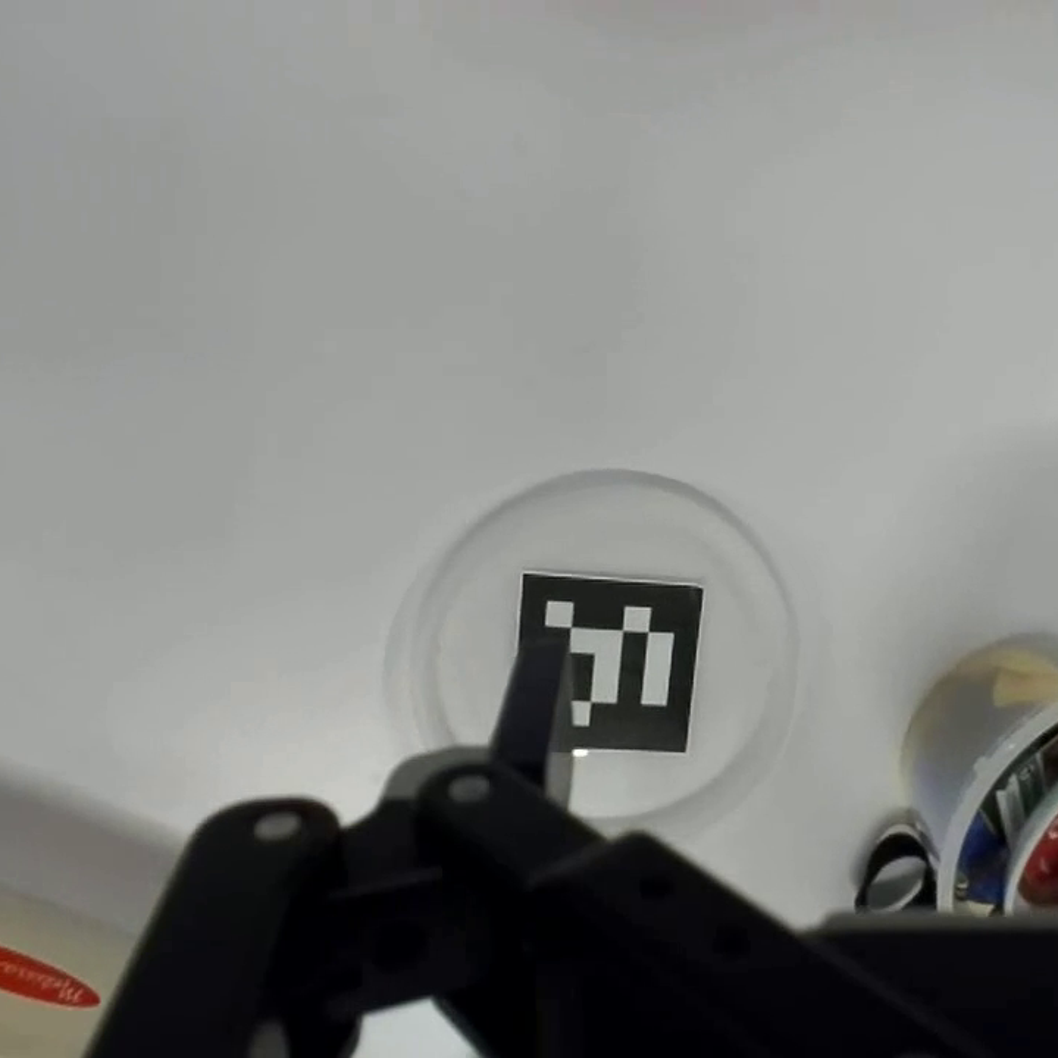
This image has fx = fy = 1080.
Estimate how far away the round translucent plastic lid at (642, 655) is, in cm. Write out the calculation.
True size ~ 12.3 cm
Edges: (432, 566), (790, 718)
Apparent size = sqrt((790 - 432)**2 + (718 - 566)**2) = 389 px
Distance = focal length * true size / apparent size = 1080 * 12.3 / 389 = 34.1 cm
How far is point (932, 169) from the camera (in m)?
0.31
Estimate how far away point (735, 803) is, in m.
0.35
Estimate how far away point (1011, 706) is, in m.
0.31
